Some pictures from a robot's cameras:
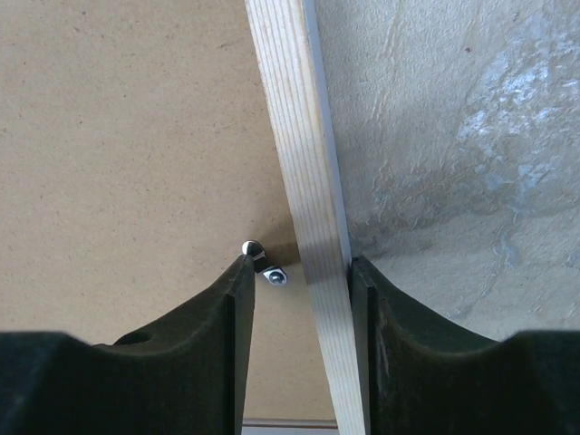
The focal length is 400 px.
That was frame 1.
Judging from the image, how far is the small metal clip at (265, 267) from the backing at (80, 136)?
Approximately 0.085 m.
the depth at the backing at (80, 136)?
Approximately 0.146 m.
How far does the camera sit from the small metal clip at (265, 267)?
Approximately 0.163 m.
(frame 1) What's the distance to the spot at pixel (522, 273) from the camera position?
Approximately 0.147 m.
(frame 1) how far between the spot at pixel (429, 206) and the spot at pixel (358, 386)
Approximately 0.085 m.
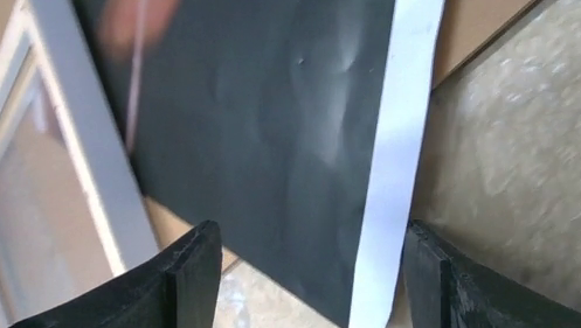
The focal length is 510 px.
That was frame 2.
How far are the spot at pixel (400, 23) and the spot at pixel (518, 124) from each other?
Approximately 0.042 m.
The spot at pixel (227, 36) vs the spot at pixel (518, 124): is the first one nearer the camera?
Nope.
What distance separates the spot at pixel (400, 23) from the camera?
Approximately 0.138 m.
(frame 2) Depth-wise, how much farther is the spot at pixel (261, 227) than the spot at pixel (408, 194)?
Approximately 0.057 m.
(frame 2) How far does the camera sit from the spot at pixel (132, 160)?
Approximately 0.264 m.
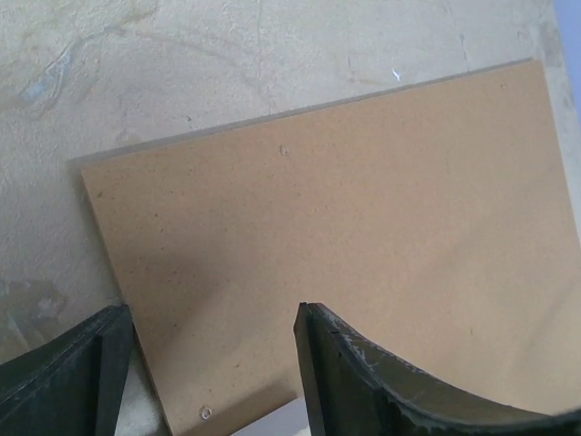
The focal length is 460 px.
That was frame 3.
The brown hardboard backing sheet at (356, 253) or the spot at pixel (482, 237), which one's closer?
The brown hardboard backing sheet at (356, 253).
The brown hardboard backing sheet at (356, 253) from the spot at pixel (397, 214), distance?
Approximately 0.041 m.
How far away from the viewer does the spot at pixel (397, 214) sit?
Approximately 0.249 m.
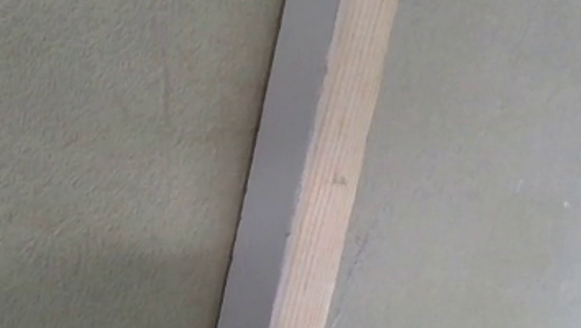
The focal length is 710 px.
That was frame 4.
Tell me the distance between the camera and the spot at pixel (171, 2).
Approximately 0.151 m.
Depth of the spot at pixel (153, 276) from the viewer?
Approximately 0.152 m.
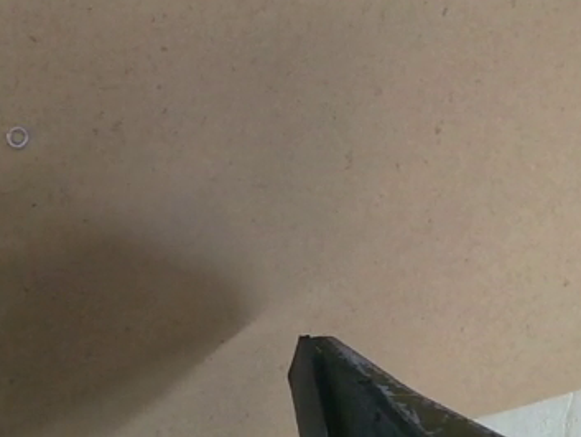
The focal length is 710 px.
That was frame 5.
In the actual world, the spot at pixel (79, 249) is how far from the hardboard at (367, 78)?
Approximately 0.081 m.
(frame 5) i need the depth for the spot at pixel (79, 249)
Approximately 0.147 m.
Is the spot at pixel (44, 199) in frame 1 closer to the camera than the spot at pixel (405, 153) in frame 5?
Yep.
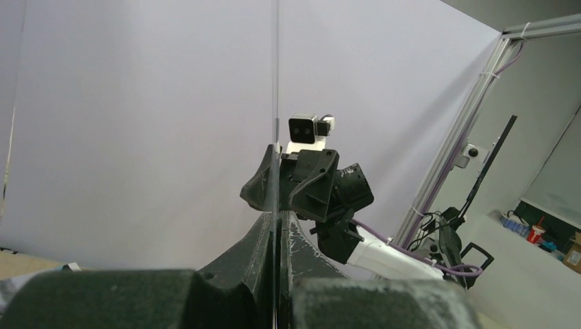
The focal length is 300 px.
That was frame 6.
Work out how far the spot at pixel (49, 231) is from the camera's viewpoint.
Approximately 0.759 m.
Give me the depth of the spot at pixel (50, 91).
Approximately 0.663 m.
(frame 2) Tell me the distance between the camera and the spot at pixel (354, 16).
Approximately 0.150 m.
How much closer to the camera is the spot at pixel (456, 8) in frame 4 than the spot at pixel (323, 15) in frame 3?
0.039 m.
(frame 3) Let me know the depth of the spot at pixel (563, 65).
Approximately 0.464 m.
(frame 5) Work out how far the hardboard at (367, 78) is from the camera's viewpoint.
Approximately 0.177 m.
